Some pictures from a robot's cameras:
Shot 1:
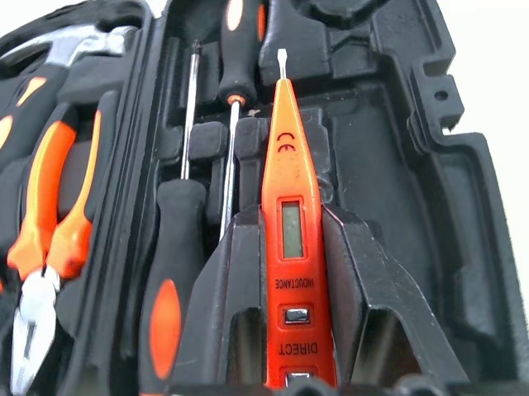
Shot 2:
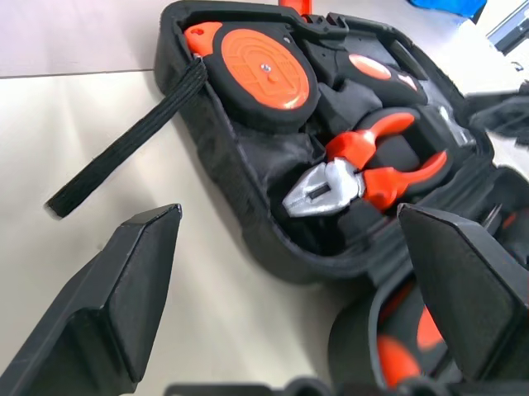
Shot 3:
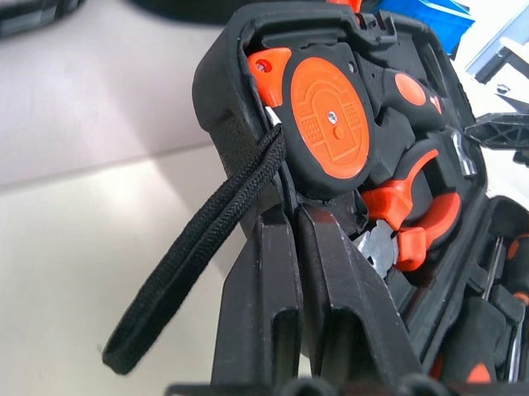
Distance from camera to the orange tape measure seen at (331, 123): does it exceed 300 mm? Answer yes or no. no
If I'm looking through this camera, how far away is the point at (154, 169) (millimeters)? ~156 mm
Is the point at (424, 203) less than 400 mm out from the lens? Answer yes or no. yes
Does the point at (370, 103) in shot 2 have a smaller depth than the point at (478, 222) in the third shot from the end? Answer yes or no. no
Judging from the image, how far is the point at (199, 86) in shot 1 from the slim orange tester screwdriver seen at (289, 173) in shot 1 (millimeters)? ~106 mm
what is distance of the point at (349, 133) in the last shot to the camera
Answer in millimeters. ~122 mm
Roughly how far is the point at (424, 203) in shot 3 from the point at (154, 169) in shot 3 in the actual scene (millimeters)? ~147 mm
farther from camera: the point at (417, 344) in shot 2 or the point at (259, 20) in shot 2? the point at (259, 20) in shot 2
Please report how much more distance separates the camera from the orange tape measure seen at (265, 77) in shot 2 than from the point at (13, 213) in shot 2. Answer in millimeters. ~41 mm
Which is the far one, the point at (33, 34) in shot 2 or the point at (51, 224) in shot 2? the point at (33, 34) in shot 2
